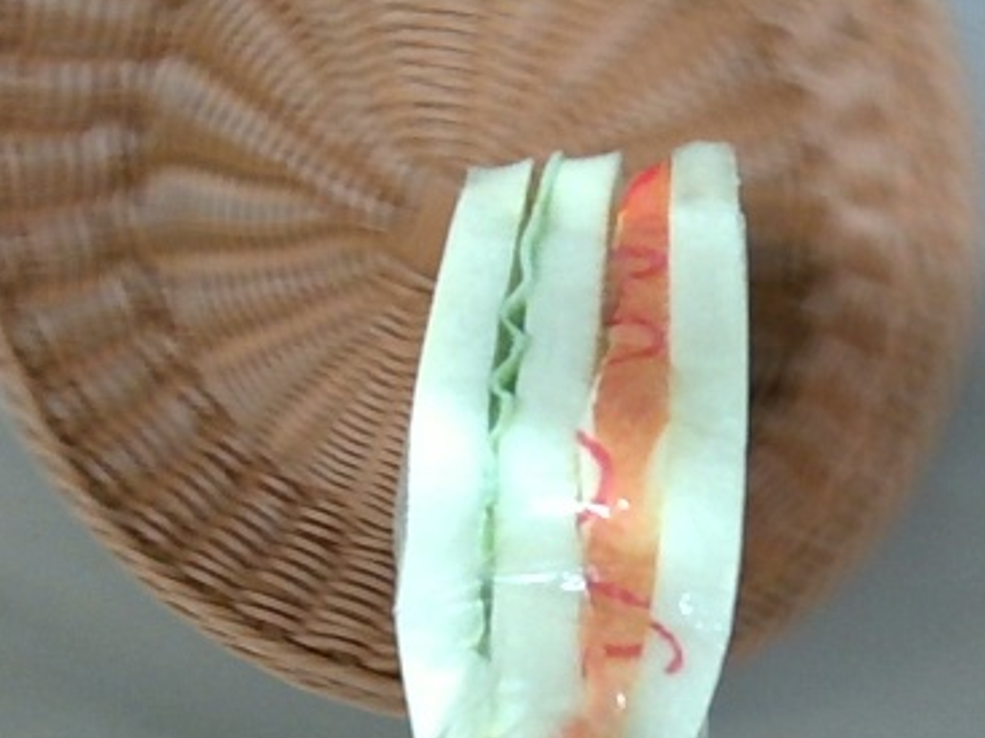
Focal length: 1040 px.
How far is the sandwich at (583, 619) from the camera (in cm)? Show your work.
Real span ≈ 4.3 cm
Endpoints: (395, 607), (732, 629)
Apparent span = sqrt((732 - 395)^2 + (629 - 607)^2) = 338 px
Distance from the camera = focal length * real span / apparent span = 1040 * 4.3 / 338 = 13.2 cm
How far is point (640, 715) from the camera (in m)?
0.129
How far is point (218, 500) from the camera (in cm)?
35.0
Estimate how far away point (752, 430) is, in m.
0.318
